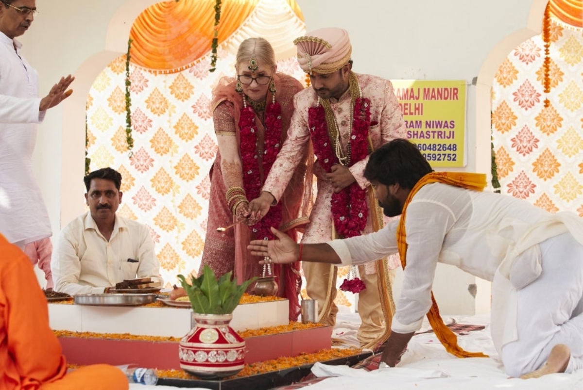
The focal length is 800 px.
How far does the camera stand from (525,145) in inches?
336

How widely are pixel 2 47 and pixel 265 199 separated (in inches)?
63.5

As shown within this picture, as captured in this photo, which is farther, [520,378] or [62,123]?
[62,123]

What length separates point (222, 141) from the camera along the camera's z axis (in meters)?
4.85

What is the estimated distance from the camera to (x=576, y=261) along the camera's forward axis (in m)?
3.27

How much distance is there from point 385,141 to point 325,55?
61cm

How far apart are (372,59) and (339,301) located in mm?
3223

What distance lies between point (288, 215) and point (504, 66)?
179 inches

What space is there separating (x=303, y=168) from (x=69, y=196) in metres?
3.09

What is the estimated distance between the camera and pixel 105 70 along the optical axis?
966 cm

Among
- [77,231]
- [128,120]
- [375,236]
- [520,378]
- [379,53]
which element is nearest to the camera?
[520,378]

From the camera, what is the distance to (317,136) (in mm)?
4574

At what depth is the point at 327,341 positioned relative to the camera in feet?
13.7

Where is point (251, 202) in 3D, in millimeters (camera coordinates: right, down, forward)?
(-227, 40, 4602)

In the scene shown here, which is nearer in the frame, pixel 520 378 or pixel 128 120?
pixel 520 378

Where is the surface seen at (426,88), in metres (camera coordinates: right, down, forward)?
(1.06, -0.84, 6.31)

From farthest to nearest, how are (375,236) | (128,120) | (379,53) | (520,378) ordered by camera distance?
(128,120) > (379,53) > (375,236) > (520,378)

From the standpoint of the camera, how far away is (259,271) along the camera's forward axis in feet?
16.1

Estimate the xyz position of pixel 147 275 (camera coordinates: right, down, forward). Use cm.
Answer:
(-91, 51, 507)

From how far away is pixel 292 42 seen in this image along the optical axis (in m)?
8.68

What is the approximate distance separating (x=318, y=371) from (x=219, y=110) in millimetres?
1887

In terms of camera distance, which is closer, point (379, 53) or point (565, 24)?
point (379, 53)

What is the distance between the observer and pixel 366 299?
4594 millimetres
